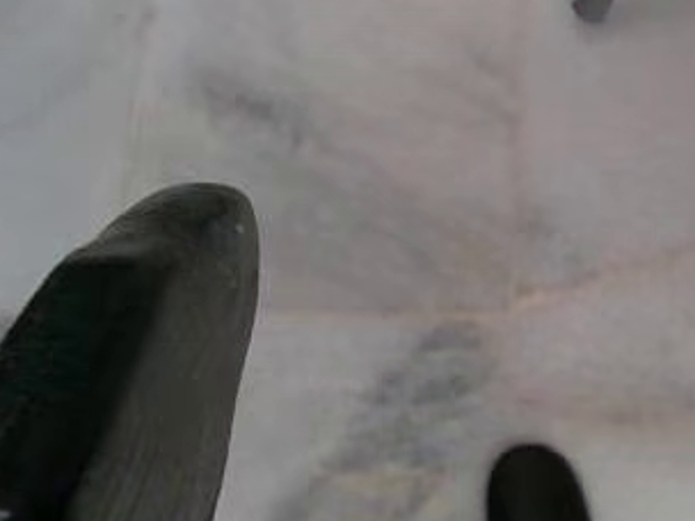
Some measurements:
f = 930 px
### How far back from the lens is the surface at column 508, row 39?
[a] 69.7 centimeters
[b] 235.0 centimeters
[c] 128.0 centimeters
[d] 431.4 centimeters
a

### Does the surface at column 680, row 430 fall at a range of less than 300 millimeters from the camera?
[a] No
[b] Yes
a

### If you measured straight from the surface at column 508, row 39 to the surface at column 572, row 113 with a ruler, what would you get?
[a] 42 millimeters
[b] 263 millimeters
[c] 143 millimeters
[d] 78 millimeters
d

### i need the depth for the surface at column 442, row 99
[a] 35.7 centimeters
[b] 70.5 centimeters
b

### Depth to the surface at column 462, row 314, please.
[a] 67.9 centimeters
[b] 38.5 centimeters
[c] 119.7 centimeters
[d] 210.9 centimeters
a

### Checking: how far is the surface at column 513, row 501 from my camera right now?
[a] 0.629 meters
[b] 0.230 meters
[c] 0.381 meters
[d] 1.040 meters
a

